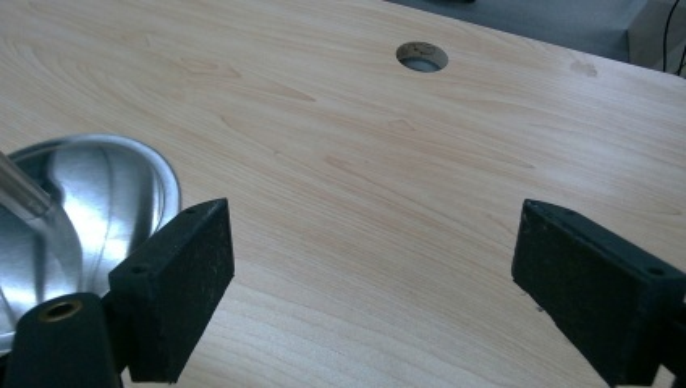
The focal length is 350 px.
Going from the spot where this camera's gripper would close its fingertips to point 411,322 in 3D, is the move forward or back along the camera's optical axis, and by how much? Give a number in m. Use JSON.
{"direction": "forward", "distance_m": 0.077}

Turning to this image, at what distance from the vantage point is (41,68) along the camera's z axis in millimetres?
299

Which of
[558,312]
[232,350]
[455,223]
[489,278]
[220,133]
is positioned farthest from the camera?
[220,133]

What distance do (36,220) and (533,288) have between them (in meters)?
0.24

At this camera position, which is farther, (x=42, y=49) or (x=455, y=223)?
(x=42, y=49)

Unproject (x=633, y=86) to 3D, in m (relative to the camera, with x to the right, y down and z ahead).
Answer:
(0.268, -0.099, 0.322)

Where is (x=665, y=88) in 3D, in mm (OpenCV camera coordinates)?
(299, -98, 323)

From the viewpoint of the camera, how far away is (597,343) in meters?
0.07

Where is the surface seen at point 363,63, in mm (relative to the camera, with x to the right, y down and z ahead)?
(19, -119, 322)

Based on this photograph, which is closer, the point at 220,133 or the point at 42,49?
the point at 220,133

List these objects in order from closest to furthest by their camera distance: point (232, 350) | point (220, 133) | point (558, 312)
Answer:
point (558, 312), point (232, 350), point (220, 133)

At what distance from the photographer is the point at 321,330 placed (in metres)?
0.18

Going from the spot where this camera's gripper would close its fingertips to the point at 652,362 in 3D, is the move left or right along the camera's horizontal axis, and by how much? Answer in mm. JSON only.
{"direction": "right", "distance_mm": 48}

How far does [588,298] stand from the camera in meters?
0.07

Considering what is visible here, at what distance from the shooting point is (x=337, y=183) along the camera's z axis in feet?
0.79

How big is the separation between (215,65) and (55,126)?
0.13 m

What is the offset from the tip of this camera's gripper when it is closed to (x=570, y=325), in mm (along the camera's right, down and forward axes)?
(43, 23, -34)

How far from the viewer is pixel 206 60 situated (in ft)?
1.03

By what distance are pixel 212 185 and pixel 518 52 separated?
1.027ft

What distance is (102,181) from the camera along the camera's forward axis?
0.752ft

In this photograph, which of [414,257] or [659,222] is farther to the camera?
[659,222]

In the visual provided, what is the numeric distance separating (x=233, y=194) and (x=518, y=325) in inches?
7.36

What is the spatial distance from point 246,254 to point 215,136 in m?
0.10

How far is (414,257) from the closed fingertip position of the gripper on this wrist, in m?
0.11

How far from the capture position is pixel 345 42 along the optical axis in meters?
0.34

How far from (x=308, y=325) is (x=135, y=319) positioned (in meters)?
0.13

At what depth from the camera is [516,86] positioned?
313 millimetres
